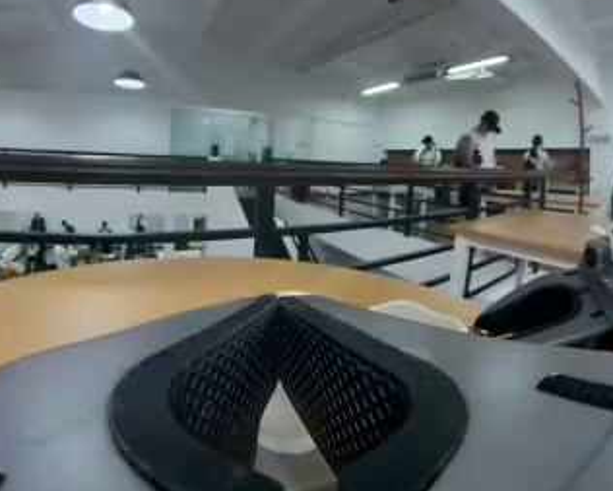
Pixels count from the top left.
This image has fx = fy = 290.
How far from the camera would you say the surface at (231, 12) is? Report lengths in feet. 11.5 ft
How far from the camera would you say the surface at (160, 148) is? Report lengths in feet. 16.1 ft
Which one is closer up, the surface at (165, 146) or the surface at (381, 105)? The surface at (165, 146)
what is distance of the surface at (14, 28) to the camera
Report lengths in feet. 8.3 ft
What's the z-distance of the surface at (258, 272) from the camera? Report lengths in feet. 2.3 ft
The surface at (258, 272) and the surface at (160, 148): distance? Report lengths in feet. 17.3 ft
From where this photo was taken, how far away is the surface at (125, 272)? Report lengths in feet. 1.9 ft
